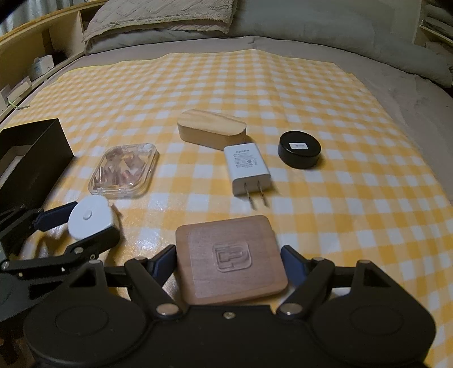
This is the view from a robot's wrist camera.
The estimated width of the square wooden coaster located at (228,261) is 63mm.
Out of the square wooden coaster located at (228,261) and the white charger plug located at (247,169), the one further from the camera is the white charger plug.
